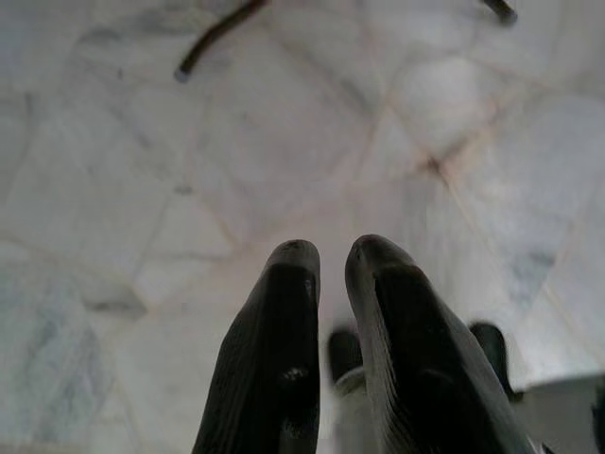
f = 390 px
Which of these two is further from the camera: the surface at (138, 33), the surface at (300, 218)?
The surface at (138, 33), it's more distant.
